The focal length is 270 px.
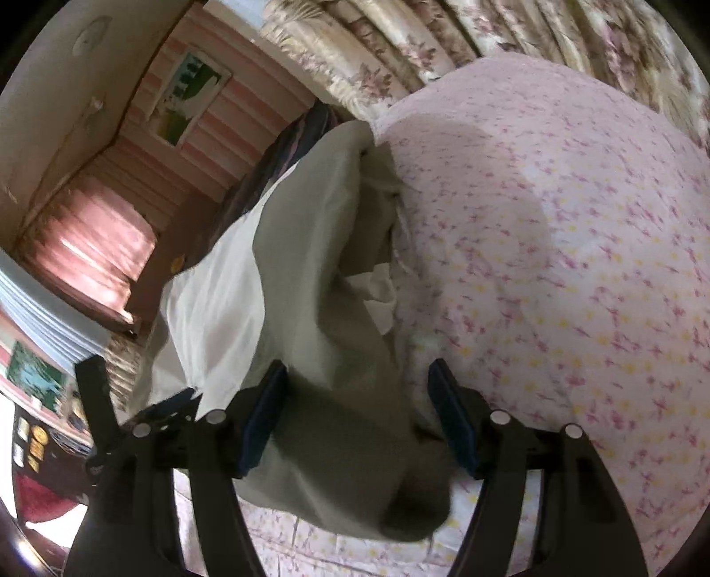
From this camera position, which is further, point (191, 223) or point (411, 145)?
point (191, 223)

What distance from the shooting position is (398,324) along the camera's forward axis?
0.425 feet

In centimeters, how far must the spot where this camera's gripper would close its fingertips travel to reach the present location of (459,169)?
13.3

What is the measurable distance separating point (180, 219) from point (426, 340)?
374.0cm

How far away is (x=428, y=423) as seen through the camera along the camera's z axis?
9.7cm

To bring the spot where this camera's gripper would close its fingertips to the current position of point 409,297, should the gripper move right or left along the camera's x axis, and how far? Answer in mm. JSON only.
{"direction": "right", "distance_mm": 25}

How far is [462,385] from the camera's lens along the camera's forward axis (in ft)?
0.312

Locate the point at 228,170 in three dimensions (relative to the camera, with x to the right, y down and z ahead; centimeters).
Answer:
(-170.6, -159.7, 310.4)

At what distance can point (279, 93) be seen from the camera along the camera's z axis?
237.5cm

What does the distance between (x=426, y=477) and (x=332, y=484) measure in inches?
1.33

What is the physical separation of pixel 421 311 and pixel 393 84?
361 mm

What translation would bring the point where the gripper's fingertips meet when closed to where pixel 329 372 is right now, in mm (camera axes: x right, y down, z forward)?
(-11, -6, -33)

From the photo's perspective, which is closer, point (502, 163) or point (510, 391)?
point (510, 391)

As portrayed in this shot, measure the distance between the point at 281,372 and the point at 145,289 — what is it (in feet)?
9.953

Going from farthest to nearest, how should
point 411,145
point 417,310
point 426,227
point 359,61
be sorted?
point 359,61 > point 411,145 > point 426,227 > point 417,310

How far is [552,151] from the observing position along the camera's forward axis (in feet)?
0.352

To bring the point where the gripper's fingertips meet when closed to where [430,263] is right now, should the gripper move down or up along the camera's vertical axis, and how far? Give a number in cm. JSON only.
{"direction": "up", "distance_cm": 5.0}

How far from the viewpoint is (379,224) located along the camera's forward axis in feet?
0.521

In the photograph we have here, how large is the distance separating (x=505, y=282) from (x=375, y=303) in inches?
2.48

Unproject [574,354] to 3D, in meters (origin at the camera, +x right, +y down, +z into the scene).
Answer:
(0.073, 0.022, 0.068)

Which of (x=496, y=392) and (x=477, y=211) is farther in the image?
(x=477, y=211)

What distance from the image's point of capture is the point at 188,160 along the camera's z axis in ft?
9.401

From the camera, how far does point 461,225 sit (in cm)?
13.2

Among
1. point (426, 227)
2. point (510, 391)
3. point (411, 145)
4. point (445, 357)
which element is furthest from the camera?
point (411, 145)

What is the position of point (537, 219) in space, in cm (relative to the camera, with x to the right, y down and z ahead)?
(8.2, -3.2, 10.0)

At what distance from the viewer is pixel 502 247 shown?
10.8 cm

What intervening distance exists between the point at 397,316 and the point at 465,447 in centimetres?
7.4
